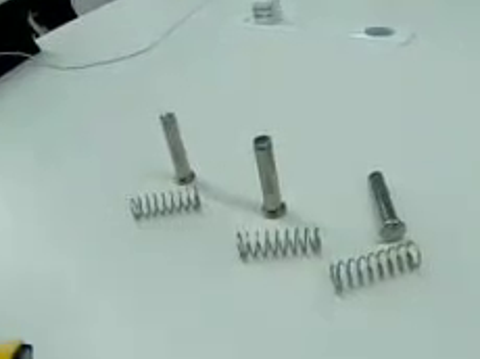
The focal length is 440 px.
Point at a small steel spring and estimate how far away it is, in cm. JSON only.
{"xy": [399, 257], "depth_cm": 24.0}
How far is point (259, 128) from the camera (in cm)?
39.2
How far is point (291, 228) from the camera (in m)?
0.283
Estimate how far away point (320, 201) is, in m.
0.302
